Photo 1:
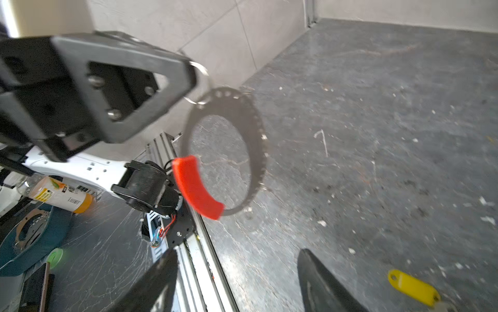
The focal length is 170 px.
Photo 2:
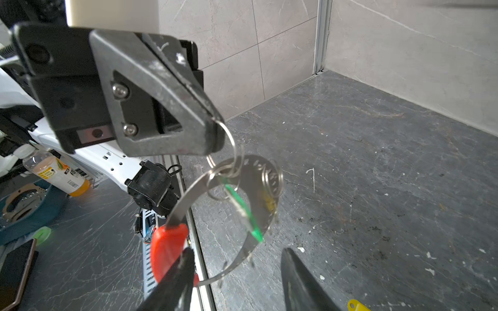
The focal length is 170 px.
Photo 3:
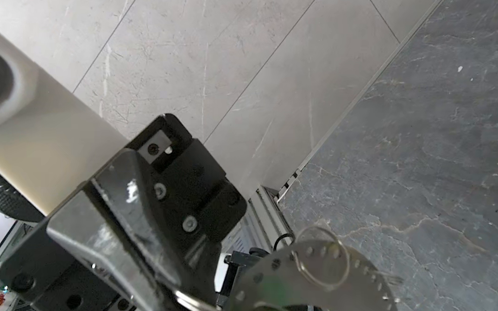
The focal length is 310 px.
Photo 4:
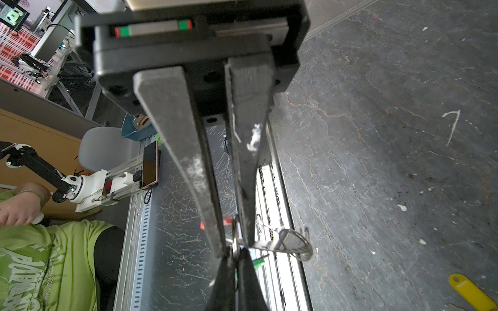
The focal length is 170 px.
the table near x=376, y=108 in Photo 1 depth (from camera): 37.3 centimeters
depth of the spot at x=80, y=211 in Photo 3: 12.7 centimeters
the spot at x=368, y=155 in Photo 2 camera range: 44.3 centimeters
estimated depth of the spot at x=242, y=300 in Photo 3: 10.0 centimeters
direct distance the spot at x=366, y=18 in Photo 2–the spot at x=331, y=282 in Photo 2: 72.2 centimeters
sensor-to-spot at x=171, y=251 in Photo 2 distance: 10.8 centimeters
